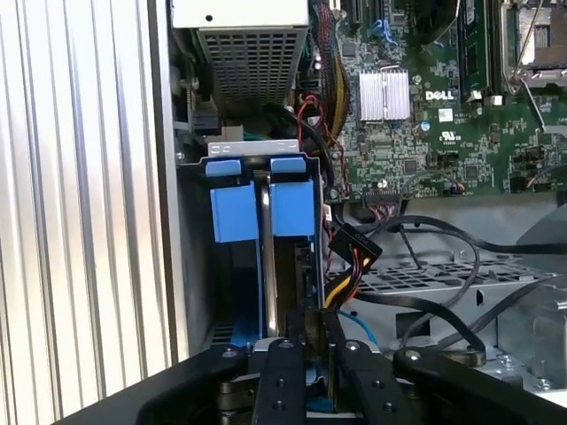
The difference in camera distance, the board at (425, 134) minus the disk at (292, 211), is 14.4 cm.
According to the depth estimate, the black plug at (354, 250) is 17.8 cm from the camera.
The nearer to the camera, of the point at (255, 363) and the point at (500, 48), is the point at (255, 363).
